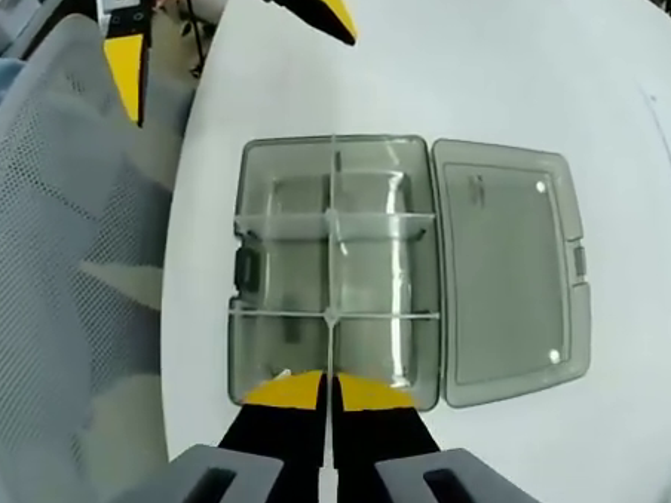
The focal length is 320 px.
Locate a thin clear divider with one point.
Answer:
[339,260]

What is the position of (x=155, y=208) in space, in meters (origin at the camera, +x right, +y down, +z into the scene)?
(-0.167, -0.038, 0.255)

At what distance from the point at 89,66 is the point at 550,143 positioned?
0.404 metres

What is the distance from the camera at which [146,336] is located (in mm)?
246

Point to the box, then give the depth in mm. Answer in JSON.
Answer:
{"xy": [285, 359], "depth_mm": 205}

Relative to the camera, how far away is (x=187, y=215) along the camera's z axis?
0.232 m

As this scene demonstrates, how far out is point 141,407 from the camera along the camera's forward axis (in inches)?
8.43

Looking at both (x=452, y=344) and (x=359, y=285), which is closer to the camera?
(x=452, y=344)

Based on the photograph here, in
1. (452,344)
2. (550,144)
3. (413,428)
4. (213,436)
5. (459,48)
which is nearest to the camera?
(413,428)

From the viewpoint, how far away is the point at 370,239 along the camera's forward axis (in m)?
0.217

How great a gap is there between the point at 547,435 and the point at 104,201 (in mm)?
419

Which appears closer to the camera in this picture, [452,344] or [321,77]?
[452,344]

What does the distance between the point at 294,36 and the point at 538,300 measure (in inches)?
12.67

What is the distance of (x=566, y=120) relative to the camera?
8.94 inches

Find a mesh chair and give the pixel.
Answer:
(45, 303)

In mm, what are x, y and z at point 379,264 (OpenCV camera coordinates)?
(30, 9, 214)

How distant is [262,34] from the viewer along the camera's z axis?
10.63 inches

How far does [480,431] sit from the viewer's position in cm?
18.5

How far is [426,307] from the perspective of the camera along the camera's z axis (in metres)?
0.189

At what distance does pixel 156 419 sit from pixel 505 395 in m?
0.278
